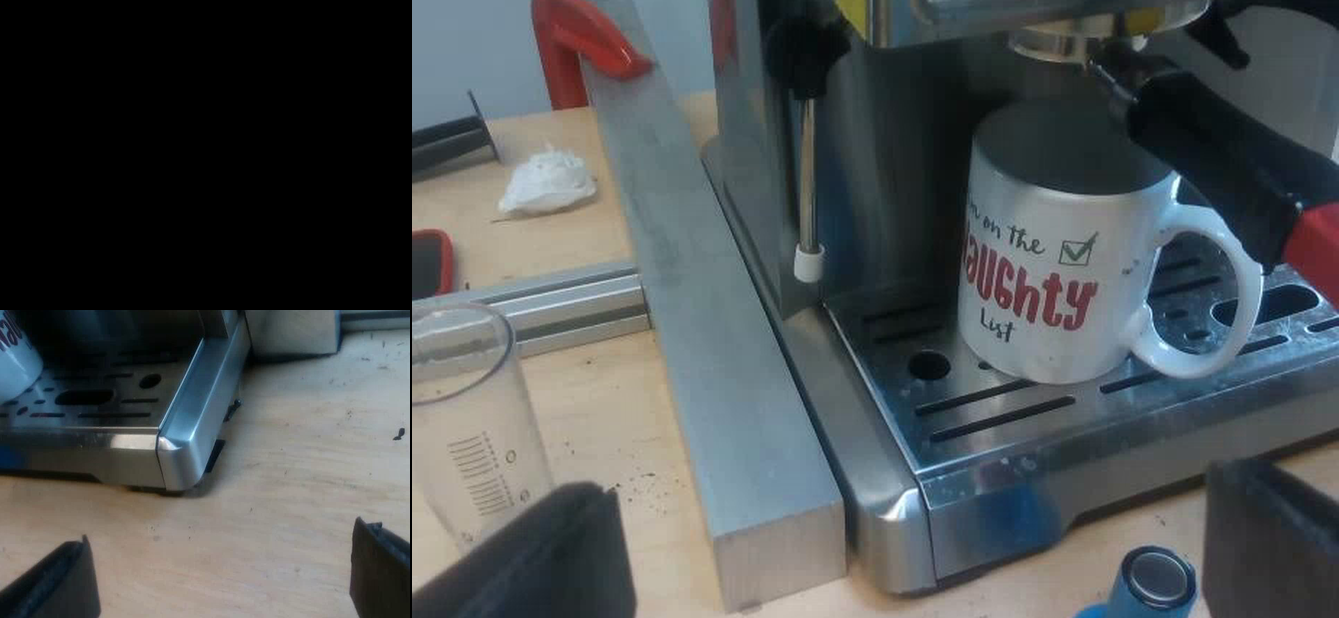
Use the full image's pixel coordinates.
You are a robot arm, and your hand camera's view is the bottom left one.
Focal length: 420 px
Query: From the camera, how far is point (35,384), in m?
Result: 0.395 m
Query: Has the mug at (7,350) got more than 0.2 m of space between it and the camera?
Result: yep
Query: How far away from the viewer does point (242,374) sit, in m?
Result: 0.419 m
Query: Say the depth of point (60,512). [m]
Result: 0.364 m
